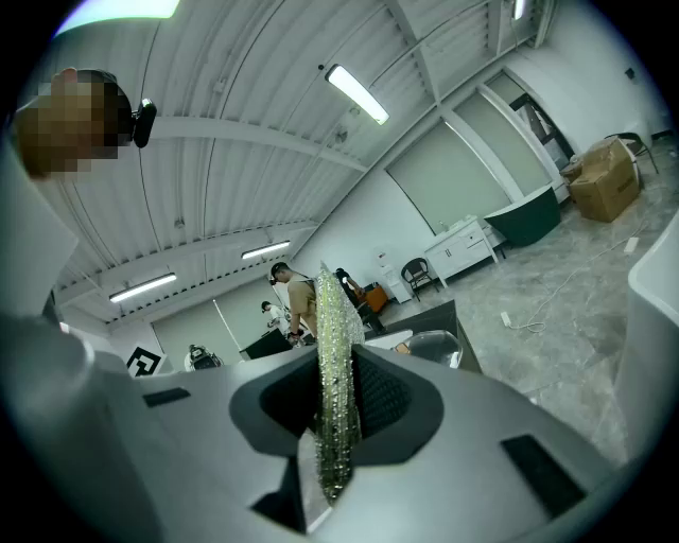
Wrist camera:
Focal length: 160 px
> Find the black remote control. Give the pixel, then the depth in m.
I can't see the black remote control here.
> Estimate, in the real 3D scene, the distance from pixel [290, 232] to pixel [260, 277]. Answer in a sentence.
The distance separating pixel [290, 232] and pixel [260, 277] is roughly 1.89 metres.
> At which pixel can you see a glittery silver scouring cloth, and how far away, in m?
[334, 382], 0.08 metres
